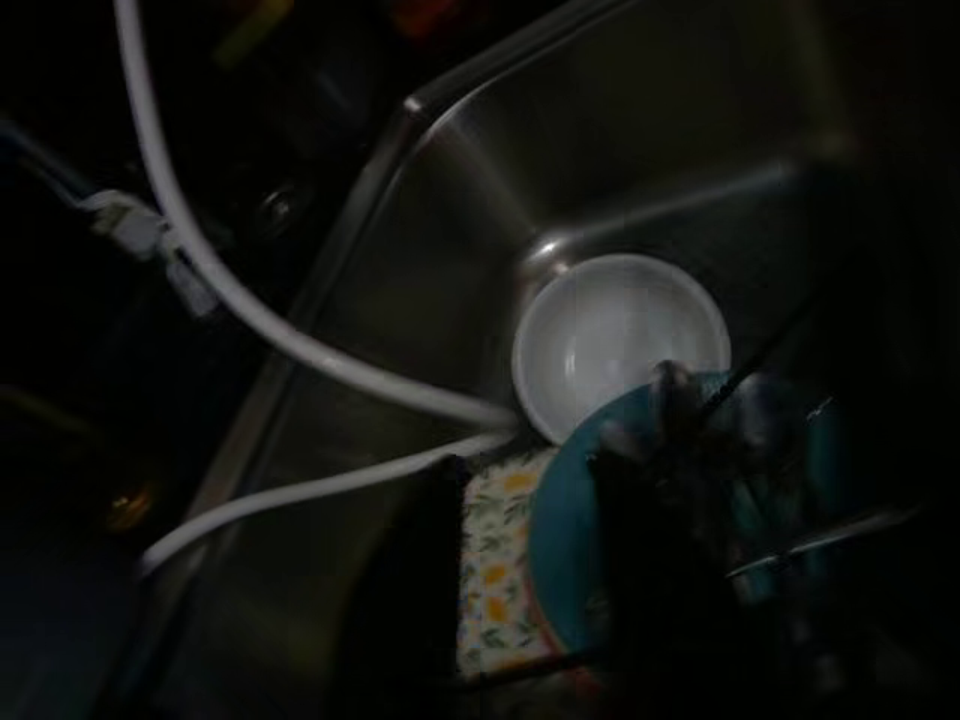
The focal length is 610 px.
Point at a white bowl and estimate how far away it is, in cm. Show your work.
Position in the image: (620, 339)
Endpoints: (513, 378), (708, 292)
Size in pixels = √((708 − 513)² + (378 − 292)²) = 213 px
Real size ≈ 14.8 cm
Distance from the camera = focal length × real size / size in pixels = 610 × 14.8 / 213 = 42.4 cm
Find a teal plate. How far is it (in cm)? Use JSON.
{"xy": [566, 518], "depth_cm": 38.8}
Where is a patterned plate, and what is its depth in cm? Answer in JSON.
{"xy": [501, 555], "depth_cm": 40.3}
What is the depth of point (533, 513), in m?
0.40
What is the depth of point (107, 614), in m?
0.28
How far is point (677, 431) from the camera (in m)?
0.37
